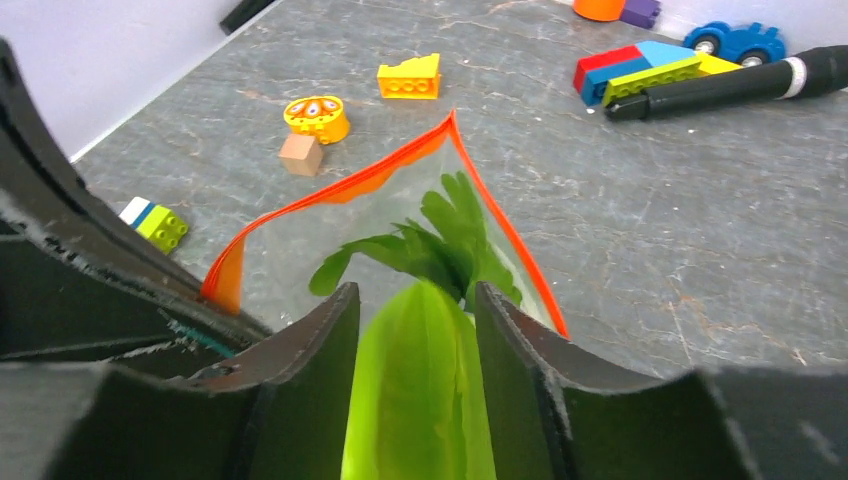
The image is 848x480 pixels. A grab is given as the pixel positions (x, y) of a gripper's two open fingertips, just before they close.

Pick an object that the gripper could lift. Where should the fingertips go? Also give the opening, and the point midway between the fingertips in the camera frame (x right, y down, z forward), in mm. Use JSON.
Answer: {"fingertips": [[374, 89], [447, 86]], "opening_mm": 84, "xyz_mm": [-12, -173, 489]}

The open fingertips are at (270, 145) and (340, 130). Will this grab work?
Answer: No

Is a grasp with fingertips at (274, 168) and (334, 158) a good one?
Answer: Yes

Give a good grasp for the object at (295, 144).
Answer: [[268, 164], [340, 151]]

